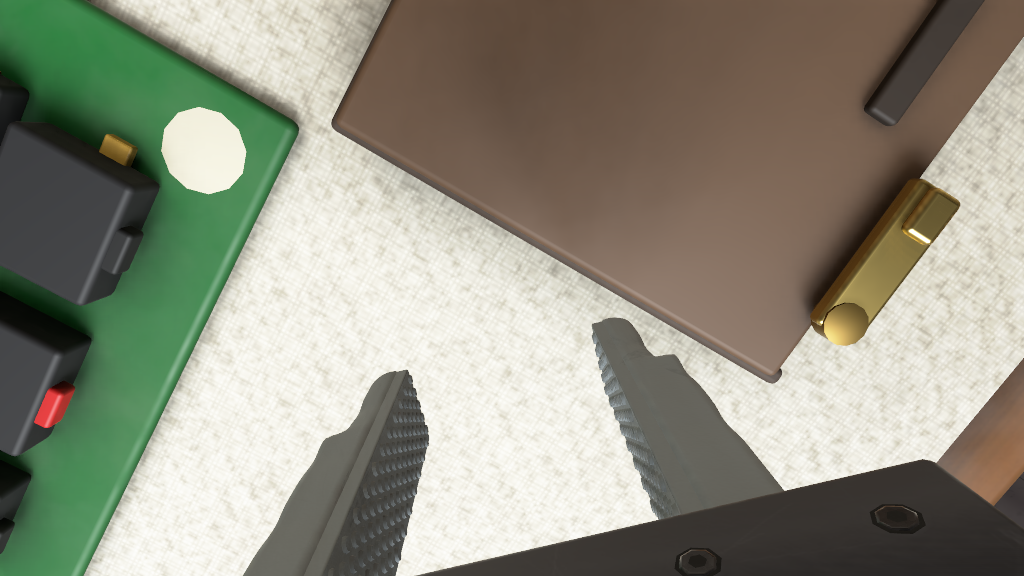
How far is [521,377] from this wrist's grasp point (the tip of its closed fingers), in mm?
106

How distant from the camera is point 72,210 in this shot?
240mm

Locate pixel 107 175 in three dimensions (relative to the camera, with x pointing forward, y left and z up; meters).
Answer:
(0.237, 0.159, 0.044)

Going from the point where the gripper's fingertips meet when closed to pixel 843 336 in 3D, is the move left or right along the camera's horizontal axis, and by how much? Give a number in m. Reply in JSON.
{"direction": "right", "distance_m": 0.120}

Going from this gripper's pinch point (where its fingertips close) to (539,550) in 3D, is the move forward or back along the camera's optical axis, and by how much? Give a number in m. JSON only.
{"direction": "back", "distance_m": 0.112}

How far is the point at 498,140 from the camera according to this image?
212 mm

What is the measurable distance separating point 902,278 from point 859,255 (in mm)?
17

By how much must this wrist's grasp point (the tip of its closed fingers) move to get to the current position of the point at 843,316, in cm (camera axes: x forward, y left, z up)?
(3.1, -11.9, 1.8)

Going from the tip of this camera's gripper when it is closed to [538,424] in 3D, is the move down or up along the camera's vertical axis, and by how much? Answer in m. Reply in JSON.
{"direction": "down", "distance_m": 0.038}

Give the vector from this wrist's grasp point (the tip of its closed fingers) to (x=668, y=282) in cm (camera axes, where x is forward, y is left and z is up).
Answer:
(4.2, -6.0, 3.1)

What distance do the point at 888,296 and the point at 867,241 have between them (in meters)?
0.021

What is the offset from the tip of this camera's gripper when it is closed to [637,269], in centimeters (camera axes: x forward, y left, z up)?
(4.1, -4.8, 3.5)

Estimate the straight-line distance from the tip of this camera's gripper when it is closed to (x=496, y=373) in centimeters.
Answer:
10.6

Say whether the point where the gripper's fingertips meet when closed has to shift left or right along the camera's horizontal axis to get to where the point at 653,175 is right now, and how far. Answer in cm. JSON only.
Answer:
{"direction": "right", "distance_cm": 5.2}

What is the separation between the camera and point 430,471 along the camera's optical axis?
0.301 metres

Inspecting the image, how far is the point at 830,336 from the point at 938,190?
5.9 cm

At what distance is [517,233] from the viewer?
0.227 meters

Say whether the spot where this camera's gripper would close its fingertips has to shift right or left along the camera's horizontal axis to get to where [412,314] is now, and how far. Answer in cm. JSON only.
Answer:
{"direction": "left", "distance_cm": 4.5}

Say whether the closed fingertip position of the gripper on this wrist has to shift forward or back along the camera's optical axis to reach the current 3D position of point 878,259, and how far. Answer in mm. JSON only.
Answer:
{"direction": "forward", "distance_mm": 28}

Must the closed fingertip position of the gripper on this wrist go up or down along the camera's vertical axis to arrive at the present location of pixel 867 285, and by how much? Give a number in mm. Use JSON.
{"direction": "up", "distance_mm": 29}
